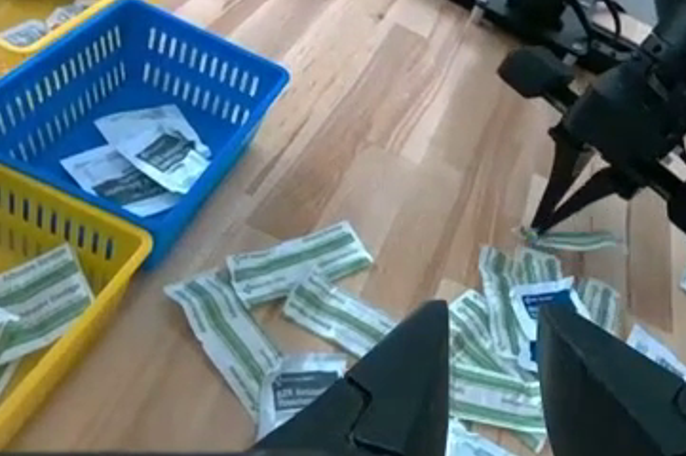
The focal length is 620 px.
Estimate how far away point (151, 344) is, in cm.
30.8
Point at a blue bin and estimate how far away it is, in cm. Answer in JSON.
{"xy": [135, 61], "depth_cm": 39.8}
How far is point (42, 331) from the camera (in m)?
0.272
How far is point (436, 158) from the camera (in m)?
0.476
